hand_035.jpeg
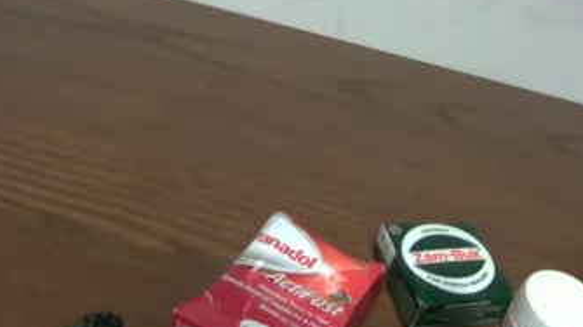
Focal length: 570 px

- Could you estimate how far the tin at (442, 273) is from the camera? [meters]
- Approx. 0.318 m.
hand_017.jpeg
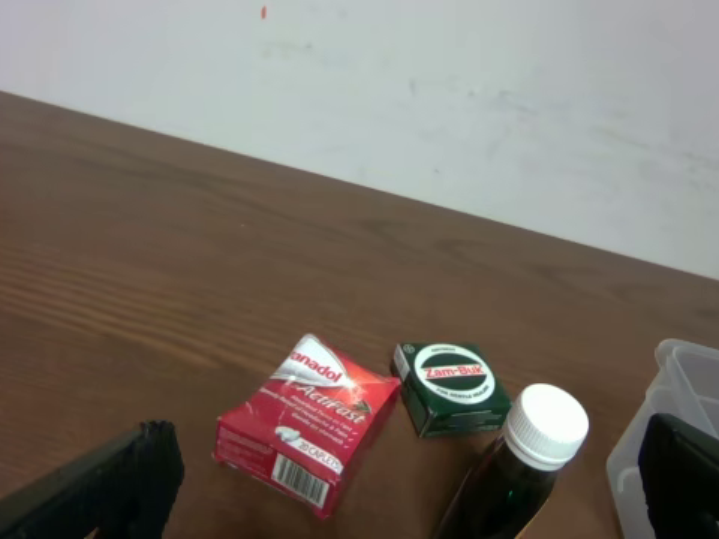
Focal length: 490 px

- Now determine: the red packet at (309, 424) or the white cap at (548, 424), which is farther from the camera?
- The red packet.
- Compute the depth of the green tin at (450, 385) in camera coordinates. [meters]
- Approx. 0.322 m.
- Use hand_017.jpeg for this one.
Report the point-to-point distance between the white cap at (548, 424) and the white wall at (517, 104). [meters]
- Approx. 0.463 m.
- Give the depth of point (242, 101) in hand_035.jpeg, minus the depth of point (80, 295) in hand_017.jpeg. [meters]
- 0.125 m.
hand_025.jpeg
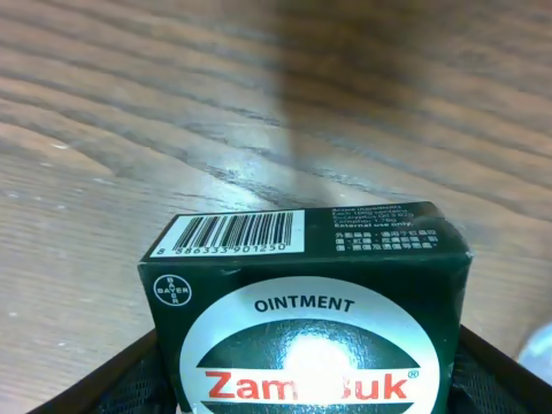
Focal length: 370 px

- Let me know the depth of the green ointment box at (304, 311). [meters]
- Approx. 0.070 m.
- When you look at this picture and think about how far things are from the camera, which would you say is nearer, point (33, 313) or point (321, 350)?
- Point (321, 350).
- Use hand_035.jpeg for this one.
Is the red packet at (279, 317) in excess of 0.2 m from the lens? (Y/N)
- Y.
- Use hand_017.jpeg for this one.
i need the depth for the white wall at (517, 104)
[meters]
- Approx. 0.556 m.
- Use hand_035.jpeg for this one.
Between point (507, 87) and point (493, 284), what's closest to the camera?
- Point (493, 284).
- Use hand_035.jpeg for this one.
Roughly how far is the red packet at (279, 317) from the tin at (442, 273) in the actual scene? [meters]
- Approx. 0.106 m.
